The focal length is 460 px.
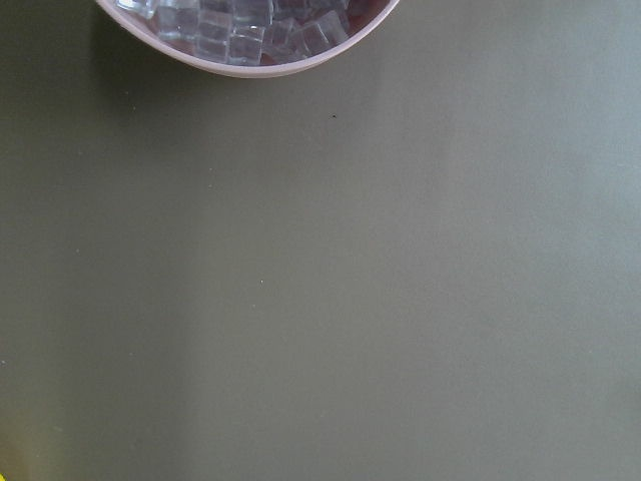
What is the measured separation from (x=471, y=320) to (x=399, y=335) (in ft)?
0.195

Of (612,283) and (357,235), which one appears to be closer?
(357,235)

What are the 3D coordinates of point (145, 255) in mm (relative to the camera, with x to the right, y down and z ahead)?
(-128, 12, 336)

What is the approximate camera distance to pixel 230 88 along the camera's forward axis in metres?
0.335

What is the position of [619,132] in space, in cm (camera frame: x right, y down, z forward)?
(23.9, -8.5, 37.1)

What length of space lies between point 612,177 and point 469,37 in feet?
0.532

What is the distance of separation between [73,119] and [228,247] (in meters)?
0.139

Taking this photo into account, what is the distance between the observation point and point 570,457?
0.387 m

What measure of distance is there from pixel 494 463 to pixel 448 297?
14.5 cm

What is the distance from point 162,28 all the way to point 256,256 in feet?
0.531

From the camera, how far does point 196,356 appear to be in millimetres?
346

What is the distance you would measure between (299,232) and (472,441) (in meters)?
0.220

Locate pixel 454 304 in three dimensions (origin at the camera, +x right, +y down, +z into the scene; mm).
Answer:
(104, 51, 365)

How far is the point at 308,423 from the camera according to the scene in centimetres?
35.9

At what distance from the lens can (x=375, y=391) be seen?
36.3 centimetres

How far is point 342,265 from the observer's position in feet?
1.159

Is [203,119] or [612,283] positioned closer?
[203,119]

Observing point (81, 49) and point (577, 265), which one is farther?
point (577, 265)

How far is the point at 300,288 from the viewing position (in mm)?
351

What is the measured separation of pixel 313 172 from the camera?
346mm

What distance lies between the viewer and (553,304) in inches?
14.77
